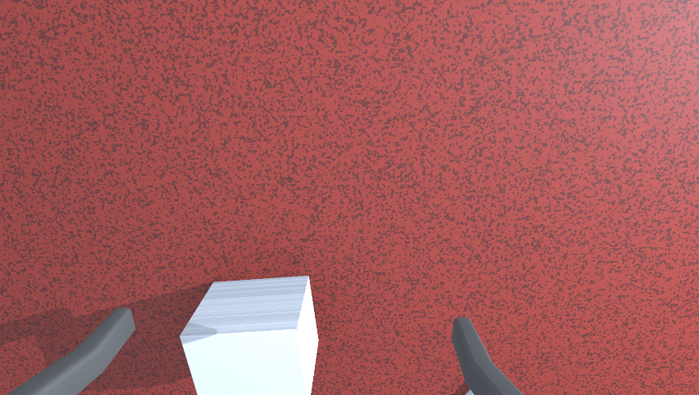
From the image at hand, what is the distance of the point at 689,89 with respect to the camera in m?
0.182

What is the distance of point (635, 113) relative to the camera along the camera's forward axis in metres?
0.186

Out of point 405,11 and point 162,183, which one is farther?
point 162,183

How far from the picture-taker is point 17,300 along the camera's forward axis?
0.233m

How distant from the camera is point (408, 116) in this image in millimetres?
189

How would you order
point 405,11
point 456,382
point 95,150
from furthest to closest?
point 456,382, point 95,150, point 405,11

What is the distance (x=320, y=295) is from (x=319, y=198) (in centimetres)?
5.9

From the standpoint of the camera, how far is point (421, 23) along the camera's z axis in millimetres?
175

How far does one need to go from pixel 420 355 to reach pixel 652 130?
0.560 ft

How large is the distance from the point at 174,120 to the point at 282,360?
0.413 ft

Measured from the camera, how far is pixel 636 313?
22.5 centimetres

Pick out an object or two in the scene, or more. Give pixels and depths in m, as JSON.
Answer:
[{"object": "block", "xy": [253, 338], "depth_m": 0.180}]

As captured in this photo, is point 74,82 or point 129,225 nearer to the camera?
point 74,82

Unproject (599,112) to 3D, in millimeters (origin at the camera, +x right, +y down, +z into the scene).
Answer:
(118, -40, 186)

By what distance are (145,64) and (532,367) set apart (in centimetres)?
27.1

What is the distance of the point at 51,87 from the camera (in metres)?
0.189

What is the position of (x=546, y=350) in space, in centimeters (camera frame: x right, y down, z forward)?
(11.8, 9.2, 23.6)

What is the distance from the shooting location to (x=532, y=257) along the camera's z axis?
214 millimetres
